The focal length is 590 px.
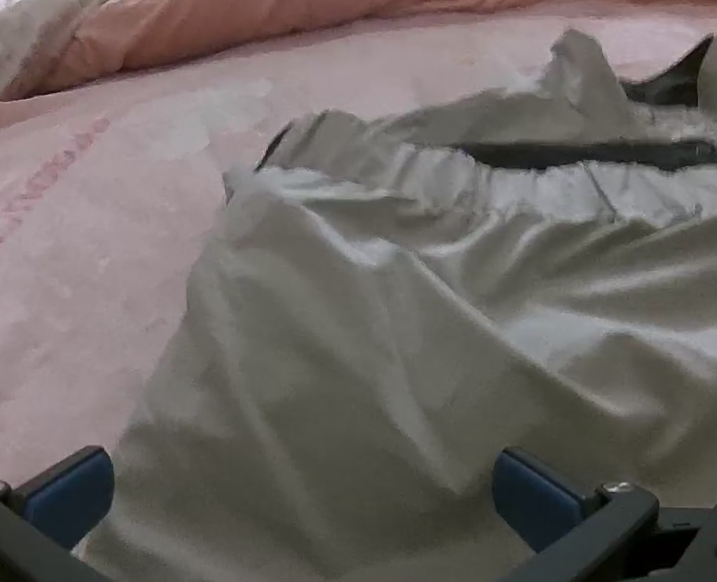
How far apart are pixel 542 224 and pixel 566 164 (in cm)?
7.0

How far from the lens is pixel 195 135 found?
1.491 ft

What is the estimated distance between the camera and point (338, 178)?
0.267 meters

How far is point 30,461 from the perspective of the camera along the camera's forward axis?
0.206 metres

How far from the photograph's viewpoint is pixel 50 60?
2.285 ft

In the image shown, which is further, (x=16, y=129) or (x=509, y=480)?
(x=16, y=129)

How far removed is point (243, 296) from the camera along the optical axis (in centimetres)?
20.0

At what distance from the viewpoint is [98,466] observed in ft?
0.396

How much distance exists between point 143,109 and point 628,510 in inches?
21.65

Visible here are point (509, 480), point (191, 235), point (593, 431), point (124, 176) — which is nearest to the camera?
point (509, 480)

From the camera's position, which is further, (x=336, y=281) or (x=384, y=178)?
(x=384, y=178)

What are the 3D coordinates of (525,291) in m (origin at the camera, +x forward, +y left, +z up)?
(0.227, -0.066, 0.000)

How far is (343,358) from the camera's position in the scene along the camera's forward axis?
0.593 feet

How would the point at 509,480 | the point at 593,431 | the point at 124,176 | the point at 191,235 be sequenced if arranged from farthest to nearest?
1. the point at 124,176
2. the point at 191,235
3. the point at 593,431
4. the point at 509,480

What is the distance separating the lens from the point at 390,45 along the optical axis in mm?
604

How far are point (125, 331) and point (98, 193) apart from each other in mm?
169

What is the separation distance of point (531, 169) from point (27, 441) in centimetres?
27.0

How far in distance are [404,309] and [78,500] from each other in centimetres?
12.0

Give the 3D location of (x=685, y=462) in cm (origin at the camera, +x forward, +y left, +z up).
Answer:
(16.2, -10.5, -5.2)

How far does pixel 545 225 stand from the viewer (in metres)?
0.245

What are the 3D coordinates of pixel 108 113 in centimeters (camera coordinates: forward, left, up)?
(53.2, 24.2, 17.8)

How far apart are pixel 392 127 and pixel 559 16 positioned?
0.486m

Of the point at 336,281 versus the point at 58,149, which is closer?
the point at 336,281
